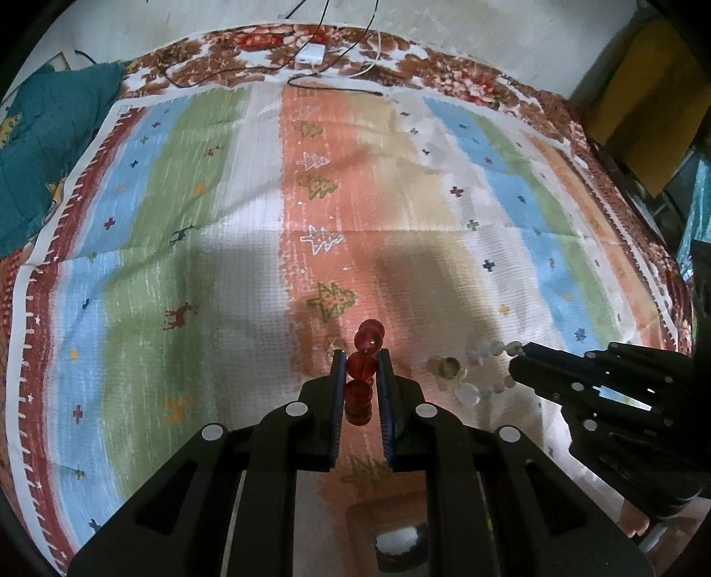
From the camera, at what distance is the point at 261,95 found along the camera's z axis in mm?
376

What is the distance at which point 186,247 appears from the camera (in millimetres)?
215

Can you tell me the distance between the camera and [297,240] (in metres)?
0.263

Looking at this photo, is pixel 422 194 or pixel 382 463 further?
pixel 422 194

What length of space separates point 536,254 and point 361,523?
385 mm

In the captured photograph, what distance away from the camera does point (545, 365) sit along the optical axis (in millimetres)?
127

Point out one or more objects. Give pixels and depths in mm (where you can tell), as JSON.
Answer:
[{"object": "teal quilt", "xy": [40, 147]}, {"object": "striped cloth", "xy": [222, 222], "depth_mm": 234}, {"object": "red bead bracelet", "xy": [363, 369]}, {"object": "pale bracelet", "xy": [467, 376]}]

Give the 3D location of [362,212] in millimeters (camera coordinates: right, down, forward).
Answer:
(2, -90, 296)

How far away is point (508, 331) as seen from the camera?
269 mm

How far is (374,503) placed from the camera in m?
0.169

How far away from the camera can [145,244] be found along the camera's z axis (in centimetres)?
21.8

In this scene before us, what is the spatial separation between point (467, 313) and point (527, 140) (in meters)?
0.646

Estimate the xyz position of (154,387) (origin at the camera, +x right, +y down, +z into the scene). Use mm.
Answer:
(-169, 78, 167)

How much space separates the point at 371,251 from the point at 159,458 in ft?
0.906

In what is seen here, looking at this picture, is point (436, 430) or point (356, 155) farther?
point (356, 155)

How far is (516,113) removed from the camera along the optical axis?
25.47 inches

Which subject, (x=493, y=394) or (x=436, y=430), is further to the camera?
(x=493, y=394)

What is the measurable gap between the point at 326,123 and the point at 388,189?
0.553 ft
